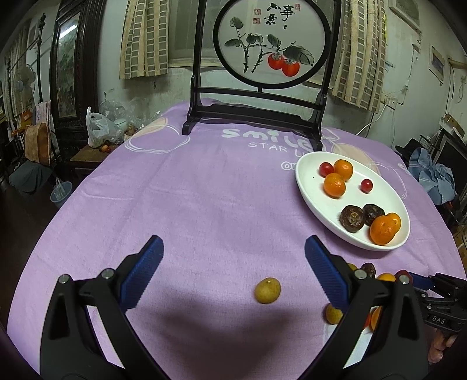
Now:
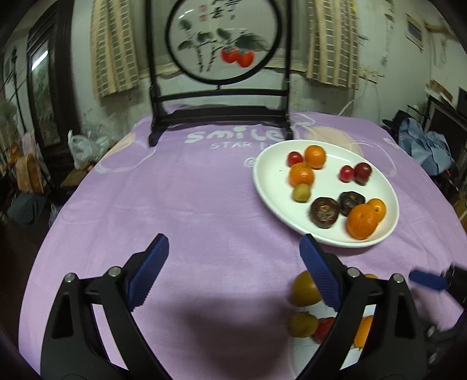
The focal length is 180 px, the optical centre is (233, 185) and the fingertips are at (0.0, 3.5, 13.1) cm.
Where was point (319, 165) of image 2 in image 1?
[347, 177]
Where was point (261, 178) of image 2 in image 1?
[302, 181]
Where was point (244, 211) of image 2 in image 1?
[284, 209]
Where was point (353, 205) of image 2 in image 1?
[375, 215]
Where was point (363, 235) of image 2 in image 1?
[383, 241]
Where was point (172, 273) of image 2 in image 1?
[219, 261]
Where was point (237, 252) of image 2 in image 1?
[281, 245]
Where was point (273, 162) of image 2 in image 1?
[308, 169]
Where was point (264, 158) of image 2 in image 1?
[302, 164]
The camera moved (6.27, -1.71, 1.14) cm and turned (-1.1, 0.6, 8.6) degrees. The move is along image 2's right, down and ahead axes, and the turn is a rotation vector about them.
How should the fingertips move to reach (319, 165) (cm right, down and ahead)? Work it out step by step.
In image 1: (347, 177)
Lens distortion: too large to triangulate
Estimated depth ≈ 30.5 cm
Right of the camera ≈ 15.9 cm
Down from the camera ≈ -3.9 cm
From the fingertips = (right, down, depth) - fingertips = (15.9, -3.9, 30.5) - (0.0, 3.5, 13.1) = (15.9, -7.4, 17.4) cm
Between the fingers? no
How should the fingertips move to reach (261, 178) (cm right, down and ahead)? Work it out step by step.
In image 1: (302, 181)
Lens distortion: too large to triangulate
Estimated depth ≈ 26.8 cm
Right of the camera ≈ 4.2 cm
Down from the camera ≈ -1.2 cm
From the fingertips = (right, down, depth) - fingertips = (4.2, -1.2, 26.8) - (0.0, 3.5, 13.1) = (4.2, -4.7, 13.7) cm
Between the fingers? no
